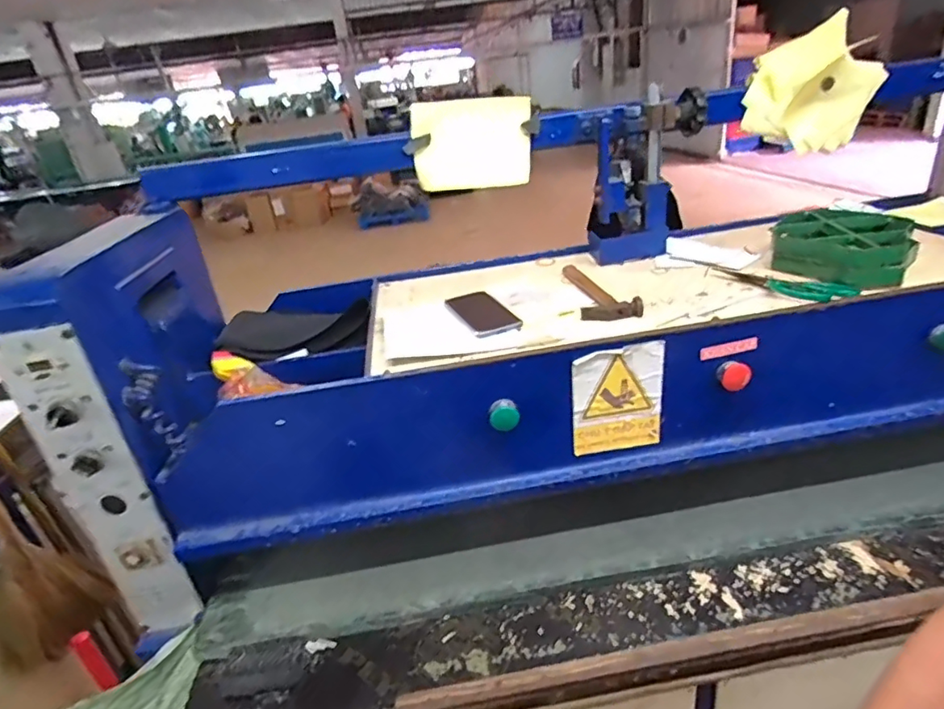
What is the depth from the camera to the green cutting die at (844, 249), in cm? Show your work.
Edge pixels: (771, 242), (916, 256)
Real span across the view ≈ 24.2 cm
Span in pixels = √((916 - 771)² + (256 - 242)²) = 146 px
Focal length ≈ 560 px
Distance = focal length × real span / span in pixels = 560 × 24.2 / 146 = 92.8 cm
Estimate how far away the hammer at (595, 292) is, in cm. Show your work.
Edge pixels: (562, 273), (643, 312)
Real span across the view ≈ 15.1 cm
Span in pixels = √((643 - 562)² + (312 - 273)²) = 90 px
Distance = focal length × real span / span in pixels = 560 × 15.1 / 90 = 94.0 cm
